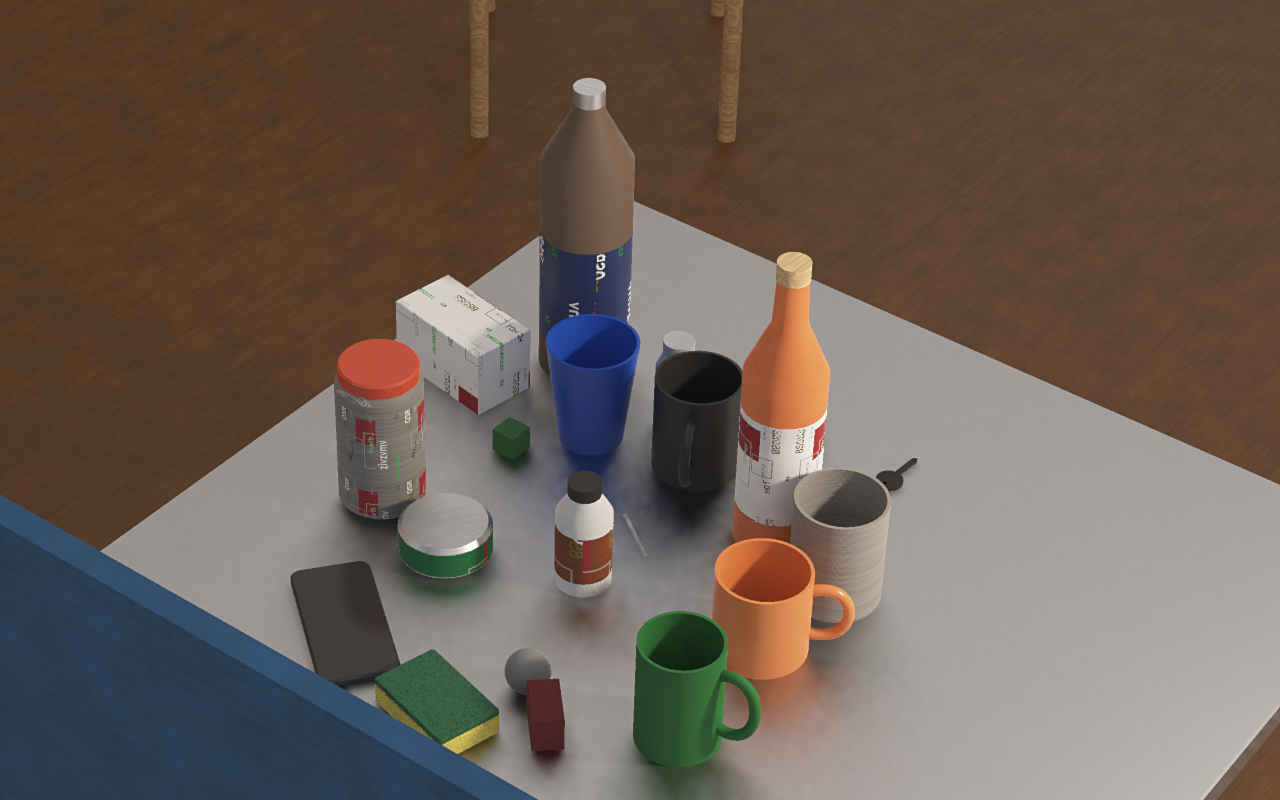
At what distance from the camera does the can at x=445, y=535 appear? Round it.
8 ft.
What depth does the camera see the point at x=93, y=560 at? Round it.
6 ft.
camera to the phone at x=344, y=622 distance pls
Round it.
8 ft.
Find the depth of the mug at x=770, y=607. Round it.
8 ft.
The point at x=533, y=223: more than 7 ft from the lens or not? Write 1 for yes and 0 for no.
1
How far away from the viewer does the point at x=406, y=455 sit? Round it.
9 ft.
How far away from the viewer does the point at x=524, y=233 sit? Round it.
14 ft.
